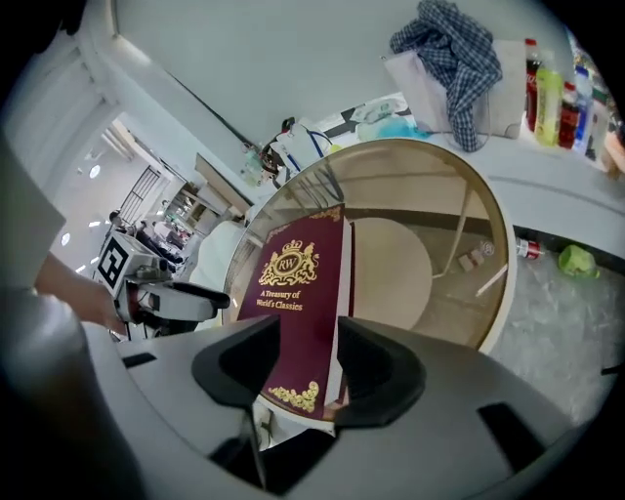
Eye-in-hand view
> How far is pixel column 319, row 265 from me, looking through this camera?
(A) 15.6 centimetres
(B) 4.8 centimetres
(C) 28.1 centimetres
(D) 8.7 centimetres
(A)
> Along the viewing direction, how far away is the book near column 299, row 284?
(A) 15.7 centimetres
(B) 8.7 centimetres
(A)
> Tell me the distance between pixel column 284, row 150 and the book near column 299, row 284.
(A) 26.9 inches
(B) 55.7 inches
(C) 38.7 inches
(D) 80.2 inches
(A)
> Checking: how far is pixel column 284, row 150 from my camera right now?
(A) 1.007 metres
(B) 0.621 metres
(B)
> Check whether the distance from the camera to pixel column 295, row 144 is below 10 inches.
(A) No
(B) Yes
(A)
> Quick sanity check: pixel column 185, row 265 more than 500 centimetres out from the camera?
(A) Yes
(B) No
(B)
